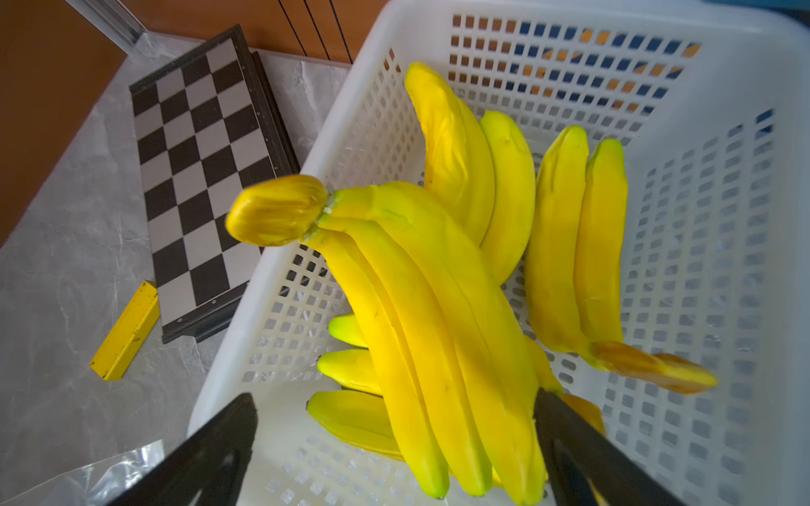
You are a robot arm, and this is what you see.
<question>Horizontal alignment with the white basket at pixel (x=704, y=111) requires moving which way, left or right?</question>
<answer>Right, I think.</answer>
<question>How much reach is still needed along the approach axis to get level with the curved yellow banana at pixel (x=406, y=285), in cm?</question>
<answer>Roughly 5.4 centimeters.</answer>
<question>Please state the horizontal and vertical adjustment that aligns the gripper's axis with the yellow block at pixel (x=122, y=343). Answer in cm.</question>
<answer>Aligning the claw with the yellow block at pixel (x=122, y=343) in the end effector's frame takes 28.0 centimeters to the left and 12.3 centimeters down.</answer>
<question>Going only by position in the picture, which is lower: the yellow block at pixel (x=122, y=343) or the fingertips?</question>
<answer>In the picture, the fingertips appear lower than the yellow block at pixel (x=122, y=343).</answer>
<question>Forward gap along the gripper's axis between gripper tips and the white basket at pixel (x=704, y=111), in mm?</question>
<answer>152 millimeters.</answer>
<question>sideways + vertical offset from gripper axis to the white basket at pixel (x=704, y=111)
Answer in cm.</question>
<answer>Shift 21.0 centimeters to the right and 7.9 centimeters up.</answer>
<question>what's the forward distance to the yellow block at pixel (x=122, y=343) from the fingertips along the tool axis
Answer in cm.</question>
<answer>Approximately 15.2 centimeters.</answer>
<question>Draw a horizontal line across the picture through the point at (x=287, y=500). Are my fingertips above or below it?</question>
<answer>The fingertips appear above the point at (x=287, y=500) in the picture.</answer>
